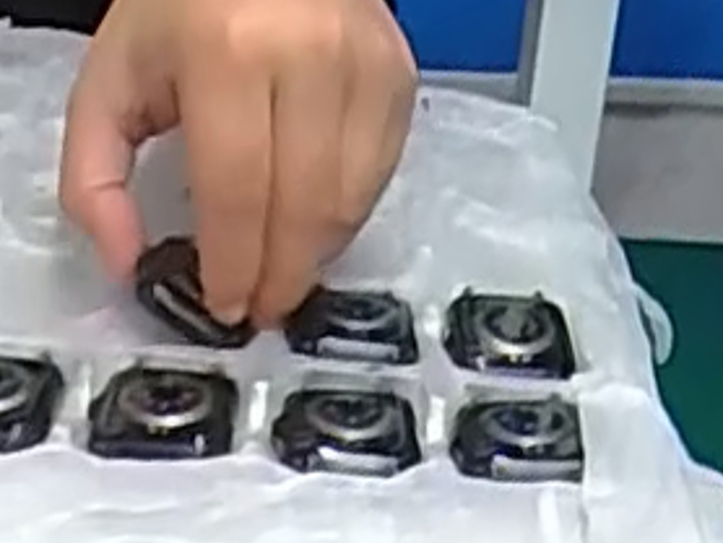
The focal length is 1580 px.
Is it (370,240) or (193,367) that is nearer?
(193,367)

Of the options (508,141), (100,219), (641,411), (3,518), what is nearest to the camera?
(3,518)

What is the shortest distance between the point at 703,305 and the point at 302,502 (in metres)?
0.566

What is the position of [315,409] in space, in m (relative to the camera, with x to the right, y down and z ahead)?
(-0.012, 0.037, 0.433)

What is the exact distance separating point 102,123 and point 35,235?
5.9 centimetres

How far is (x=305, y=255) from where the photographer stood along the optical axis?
447 mm

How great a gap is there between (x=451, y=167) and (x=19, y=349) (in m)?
0.184

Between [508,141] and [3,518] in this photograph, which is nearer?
[3,518]

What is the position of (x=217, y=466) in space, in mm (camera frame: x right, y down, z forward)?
(-36, 49, 402)

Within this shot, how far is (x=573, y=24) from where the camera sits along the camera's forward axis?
769 millimetres

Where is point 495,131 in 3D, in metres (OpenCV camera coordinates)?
(0.052, -0.054, 0.607)

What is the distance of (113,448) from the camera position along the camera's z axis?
0.405 meters

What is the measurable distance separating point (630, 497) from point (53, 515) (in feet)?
0.466

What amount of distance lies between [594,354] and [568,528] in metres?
0.081

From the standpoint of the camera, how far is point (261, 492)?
0.399 metres

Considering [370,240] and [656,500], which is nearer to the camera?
[656,500]

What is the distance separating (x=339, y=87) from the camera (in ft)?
1.393

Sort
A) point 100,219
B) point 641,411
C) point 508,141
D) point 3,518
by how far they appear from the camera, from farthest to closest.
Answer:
point 508,141
point 100,219
point 641,411
point 3,518

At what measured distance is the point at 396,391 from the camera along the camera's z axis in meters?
0.443

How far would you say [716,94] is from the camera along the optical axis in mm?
1379

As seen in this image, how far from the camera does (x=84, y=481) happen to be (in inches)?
15.69

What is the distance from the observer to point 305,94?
1.381 ft

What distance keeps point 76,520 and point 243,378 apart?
0.070m
